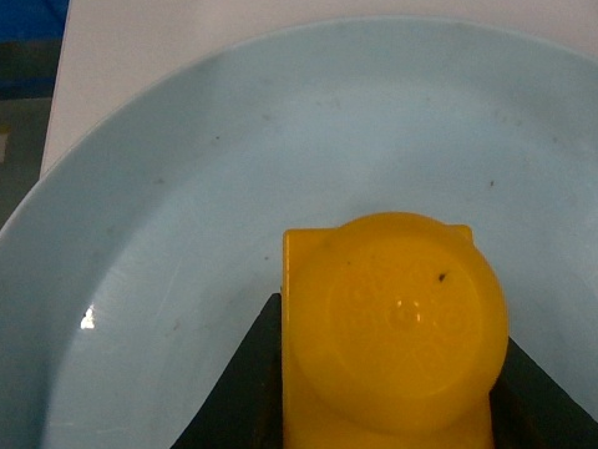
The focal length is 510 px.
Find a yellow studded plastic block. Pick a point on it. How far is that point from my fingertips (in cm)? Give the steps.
Where the fingertips would meet: pixel (361, 318), depth ≈ 10.0 cm
Yellow studded plastic block: pixel (394, 309), depth ≈ 6.6 cm
Ahead = object depth − fingertip depth = 6.6 − 10.0 = -3.4 cm
Right of the fingertips ≈ 0.1 cm
Down from the fingertips ≈ -0.9 cm
Total distance = √(ahead² + right² + down²) = √((-3.4)² + 0.1² + (-0.9)²) = 3.5 cm
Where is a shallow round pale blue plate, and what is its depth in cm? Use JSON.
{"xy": [117, 291], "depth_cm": 12.0}
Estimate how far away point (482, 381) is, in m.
0.07
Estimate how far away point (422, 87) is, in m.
0.13
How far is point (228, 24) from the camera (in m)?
0.14
